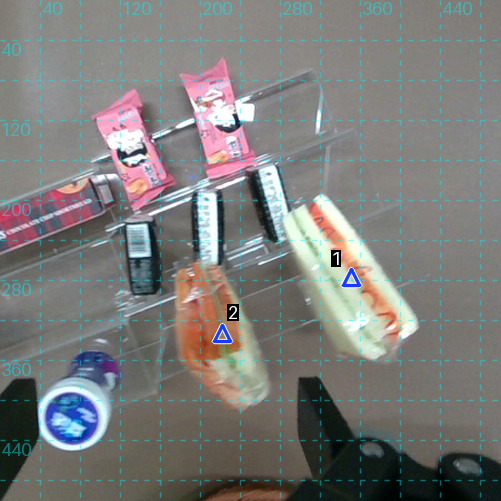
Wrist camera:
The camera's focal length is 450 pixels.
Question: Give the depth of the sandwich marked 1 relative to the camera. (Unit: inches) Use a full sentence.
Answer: The camera sees the sandwich marked 1 at a depth of 13.9in.

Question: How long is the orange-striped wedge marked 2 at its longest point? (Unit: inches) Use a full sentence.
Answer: Judging from the image, the orange-striped wedge marked 2 is about 5.6in long.

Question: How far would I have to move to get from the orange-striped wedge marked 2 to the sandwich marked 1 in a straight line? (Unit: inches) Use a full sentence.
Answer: The distance of the orange-striped wedge marked 2 from the sandwich marked 1 is about 4.5in.

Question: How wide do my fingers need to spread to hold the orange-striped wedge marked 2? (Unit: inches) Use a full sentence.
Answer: Width-wise, the orange-striped wedge marked 2 comes in at 2.3in.

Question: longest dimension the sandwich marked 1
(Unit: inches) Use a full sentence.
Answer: The longest visible dimension of the sandwich marked 1 is 5.8in.

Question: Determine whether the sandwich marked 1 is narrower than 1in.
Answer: No.

